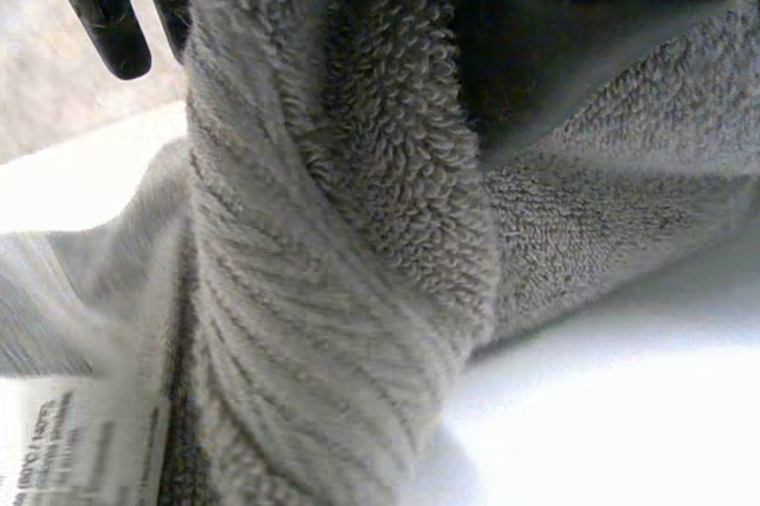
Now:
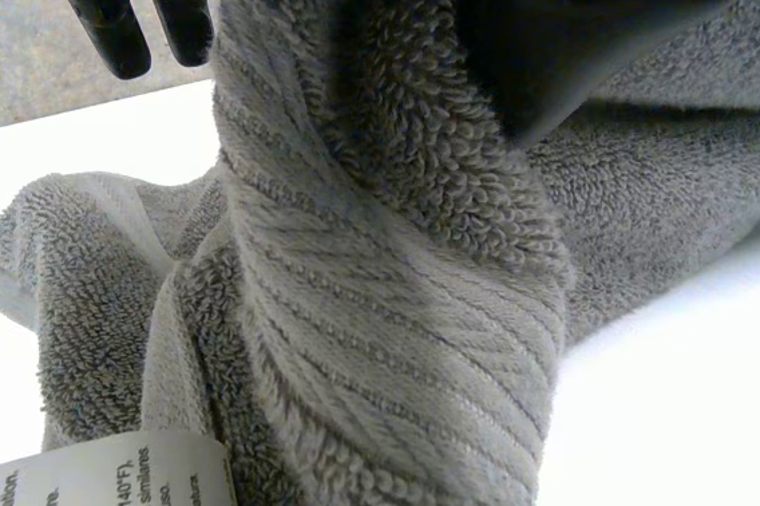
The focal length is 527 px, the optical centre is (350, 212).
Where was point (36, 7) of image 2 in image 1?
out of view
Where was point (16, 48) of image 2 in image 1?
out of view
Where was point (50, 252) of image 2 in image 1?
out of view
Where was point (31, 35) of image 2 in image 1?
out of view
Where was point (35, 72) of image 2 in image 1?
out of view
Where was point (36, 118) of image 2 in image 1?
out of view
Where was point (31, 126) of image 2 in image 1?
out of view
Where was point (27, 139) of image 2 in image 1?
out of view
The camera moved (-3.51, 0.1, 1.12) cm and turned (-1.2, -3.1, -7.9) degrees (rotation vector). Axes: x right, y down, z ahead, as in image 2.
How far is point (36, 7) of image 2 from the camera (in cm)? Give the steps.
Same point in image 1: out of view, so can't triangulate
Estimated depth: about 55.9 cm
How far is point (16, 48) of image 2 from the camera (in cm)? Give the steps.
Same point in image 1: out of view, so can't triangulate
Estimated depth: about 56.5 cm
